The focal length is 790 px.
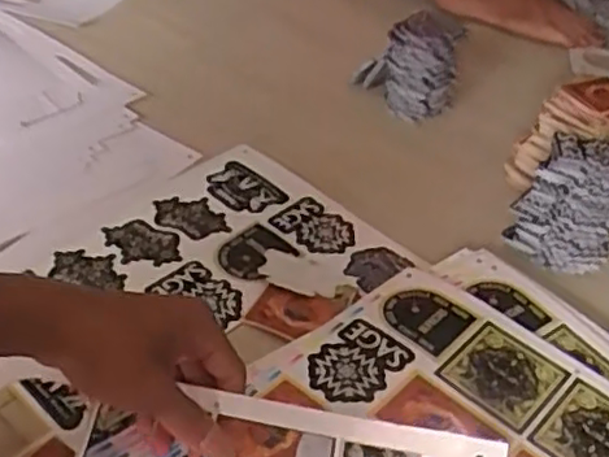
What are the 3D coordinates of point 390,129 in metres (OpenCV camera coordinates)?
(0.095, -0.110, 0.872)

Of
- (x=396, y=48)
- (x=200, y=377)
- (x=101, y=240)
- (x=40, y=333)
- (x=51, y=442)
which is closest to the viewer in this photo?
(x=40, y=333)

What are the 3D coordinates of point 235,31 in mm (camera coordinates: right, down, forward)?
(-82, -235, 947)

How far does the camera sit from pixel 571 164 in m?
0.66

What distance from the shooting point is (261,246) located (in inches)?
27.64

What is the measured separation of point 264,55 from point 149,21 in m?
0.14

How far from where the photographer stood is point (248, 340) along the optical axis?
24.71 inches

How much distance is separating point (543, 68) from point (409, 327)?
0.46 metres

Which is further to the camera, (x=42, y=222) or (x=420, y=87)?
(x=420, y=87)

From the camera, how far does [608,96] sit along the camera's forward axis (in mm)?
745

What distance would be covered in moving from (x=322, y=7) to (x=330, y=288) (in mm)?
467

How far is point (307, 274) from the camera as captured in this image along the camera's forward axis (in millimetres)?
673

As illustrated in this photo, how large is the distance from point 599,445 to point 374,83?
48.9 cm

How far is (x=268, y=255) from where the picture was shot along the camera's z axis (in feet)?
2.26

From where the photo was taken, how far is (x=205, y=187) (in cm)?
75.8

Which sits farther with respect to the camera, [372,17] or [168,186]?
[372,17]

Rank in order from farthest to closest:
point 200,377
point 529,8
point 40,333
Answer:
point 529,8
point 200,377
point 40,333

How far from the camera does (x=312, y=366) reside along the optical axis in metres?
0.56

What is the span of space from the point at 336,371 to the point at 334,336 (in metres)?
0.03

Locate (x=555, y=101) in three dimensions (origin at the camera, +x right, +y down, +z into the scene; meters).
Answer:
(0.232, -0.117, 0.728)

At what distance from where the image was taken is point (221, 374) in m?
0.46

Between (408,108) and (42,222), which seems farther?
(408,108)

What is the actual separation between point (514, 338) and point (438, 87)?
359 millimetres
